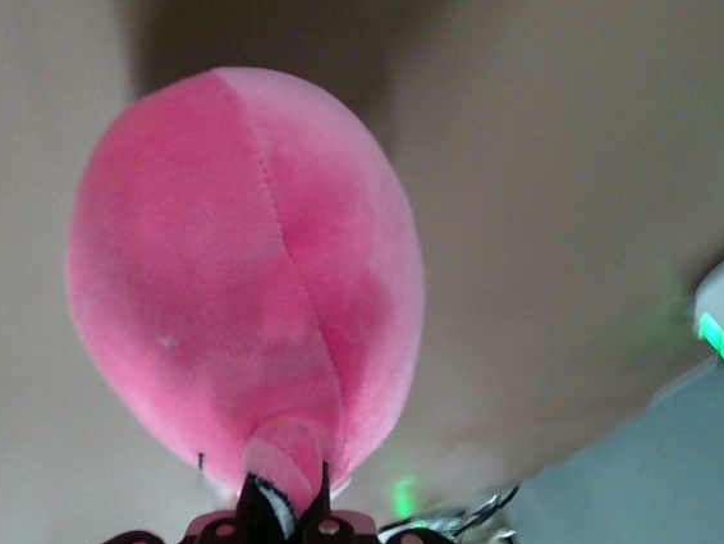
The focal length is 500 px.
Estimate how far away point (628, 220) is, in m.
0.401
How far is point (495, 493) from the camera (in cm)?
121.0
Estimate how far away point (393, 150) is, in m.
0.303
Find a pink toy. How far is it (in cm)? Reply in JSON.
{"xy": [246, 278], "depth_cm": 15.0}
